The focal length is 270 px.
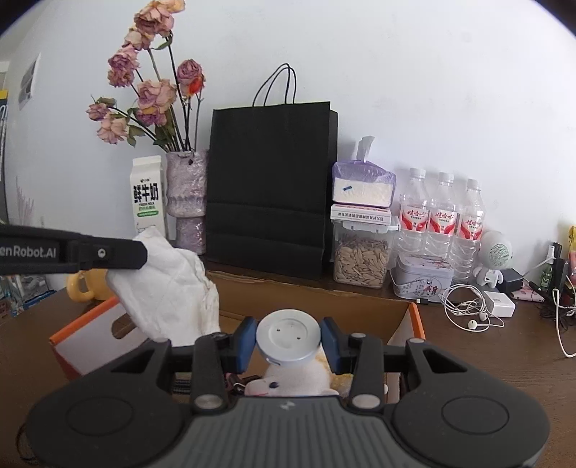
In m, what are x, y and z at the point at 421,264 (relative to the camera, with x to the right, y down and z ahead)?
(0.230, 0.008, 0.426)

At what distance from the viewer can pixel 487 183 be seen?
43.5 centimetres

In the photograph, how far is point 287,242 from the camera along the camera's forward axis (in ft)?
1.64

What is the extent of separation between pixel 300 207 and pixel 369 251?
0.14 metres

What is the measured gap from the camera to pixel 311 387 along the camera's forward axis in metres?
0.17

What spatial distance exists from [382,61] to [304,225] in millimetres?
395

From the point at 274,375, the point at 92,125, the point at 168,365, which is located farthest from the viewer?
the point at 92,125

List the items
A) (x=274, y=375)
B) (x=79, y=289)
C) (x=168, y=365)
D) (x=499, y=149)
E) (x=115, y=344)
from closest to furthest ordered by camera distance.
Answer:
(x=168, y=365) < (x=274, y=375) < (x=115, y=344) < (x=79, y=289) < (x=499, y=149)

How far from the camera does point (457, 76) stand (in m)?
0.38

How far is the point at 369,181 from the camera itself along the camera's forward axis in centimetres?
40.3

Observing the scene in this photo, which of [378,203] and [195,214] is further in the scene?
[195,214]

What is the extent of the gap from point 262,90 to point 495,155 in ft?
1.74

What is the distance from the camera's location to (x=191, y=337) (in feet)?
0.56

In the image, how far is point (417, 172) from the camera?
0.46m

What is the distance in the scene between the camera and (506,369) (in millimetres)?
247

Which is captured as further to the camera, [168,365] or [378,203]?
[378,203]

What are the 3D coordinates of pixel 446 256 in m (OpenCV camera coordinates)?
(0.315, -0.008, 0.472)

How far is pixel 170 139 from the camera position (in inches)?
19.92

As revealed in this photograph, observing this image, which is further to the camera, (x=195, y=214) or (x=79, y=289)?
(x=195, y=214)

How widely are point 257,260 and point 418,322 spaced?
355mm

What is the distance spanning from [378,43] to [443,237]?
43.5 cm

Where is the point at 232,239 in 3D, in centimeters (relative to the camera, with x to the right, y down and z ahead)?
(-11.6, -4.1, 54.1)

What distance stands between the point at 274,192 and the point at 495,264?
47.1 centimetres
